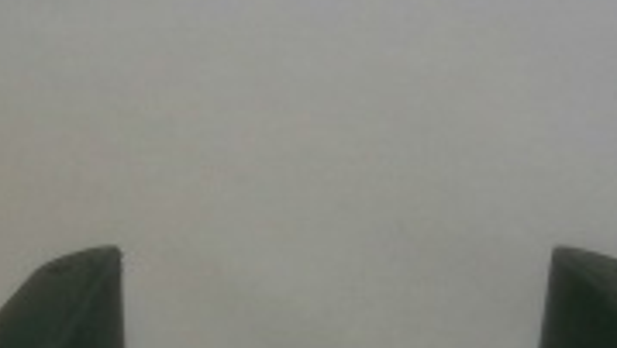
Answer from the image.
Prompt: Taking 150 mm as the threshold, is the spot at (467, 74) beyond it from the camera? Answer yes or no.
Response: Yes

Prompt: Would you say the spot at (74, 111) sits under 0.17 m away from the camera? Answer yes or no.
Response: No

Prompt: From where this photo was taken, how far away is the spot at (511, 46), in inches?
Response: Roughly 8.7 in

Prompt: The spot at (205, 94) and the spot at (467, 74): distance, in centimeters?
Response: Roughly 7.4 cm

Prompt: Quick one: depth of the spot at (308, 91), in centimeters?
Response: Roughly 21.6 cm

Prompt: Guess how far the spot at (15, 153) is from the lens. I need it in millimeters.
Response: Roughly 209 mm

